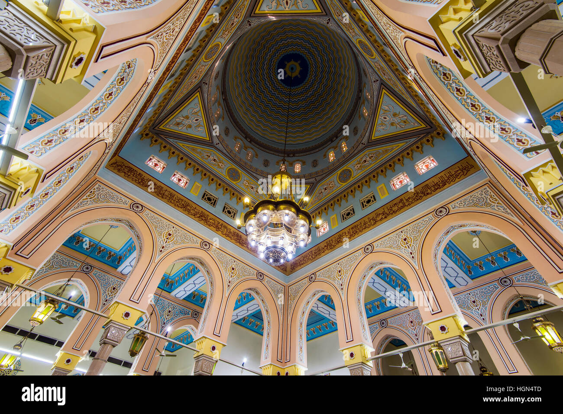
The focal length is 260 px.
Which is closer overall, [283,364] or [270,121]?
[283,364]

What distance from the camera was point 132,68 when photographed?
13.1 ft

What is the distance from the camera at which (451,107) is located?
3.86 metres

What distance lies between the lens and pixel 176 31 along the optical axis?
4.09m

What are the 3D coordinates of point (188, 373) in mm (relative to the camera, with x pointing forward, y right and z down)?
(10680, -3828, 6822)

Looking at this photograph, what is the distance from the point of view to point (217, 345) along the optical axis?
19.9ft

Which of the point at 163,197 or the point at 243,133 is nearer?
the point at 163,197

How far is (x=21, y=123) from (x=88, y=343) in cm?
700

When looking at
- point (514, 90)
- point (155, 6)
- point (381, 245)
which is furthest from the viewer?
point (381, 245)

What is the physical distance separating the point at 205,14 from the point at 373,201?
6.10m

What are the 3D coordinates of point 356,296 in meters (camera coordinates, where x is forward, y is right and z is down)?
(6.62, 1.90, 2.29)

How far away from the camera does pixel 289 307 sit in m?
8.05

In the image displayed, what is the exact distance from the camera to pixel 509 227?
499 centimetres

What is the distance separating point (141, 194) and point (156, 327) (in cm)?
517

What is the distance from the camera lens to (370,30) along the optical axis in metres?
5.55

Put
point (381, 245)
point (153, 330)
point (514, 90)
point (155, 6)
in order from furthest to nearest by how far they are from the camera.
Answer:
point (153, 330) → point (381, 245) → point (514, 90) → point (155, 6)

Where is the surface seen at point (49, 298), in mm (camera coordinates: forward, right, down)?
(5582, -4982, 1968)

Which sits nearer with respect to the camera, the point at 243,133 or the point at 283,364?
the point at 283,364

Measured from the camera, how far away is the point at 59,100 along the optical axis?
546 centimetres

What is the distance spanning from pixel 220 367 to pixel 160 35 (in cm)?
1024

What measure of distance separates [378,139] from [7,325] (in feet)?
44.7

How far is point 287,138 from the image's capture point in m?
10.7
